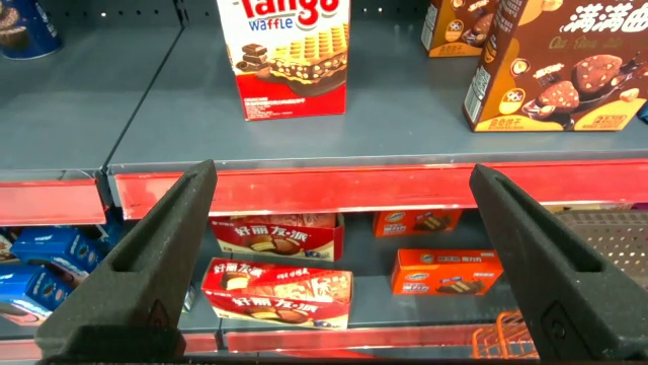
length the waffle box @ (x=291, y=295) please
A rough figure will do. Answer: 9 in.
